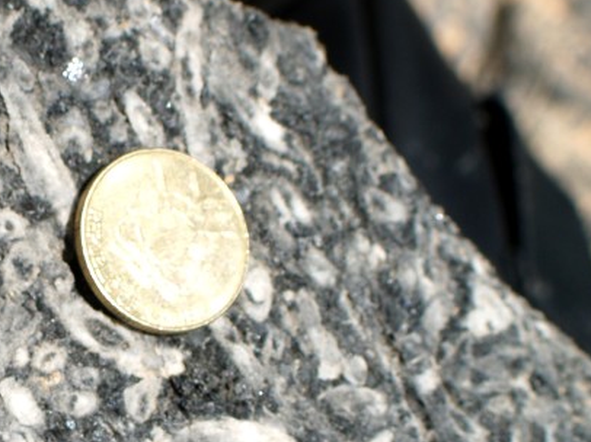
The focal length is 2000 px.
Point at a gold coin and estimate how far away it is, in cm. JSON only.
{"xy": [162, 242], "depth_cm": 26.7}
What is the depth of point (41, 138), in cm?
27.1
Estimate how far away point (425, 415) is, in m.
0.287
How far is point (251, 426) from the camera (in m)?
0.274
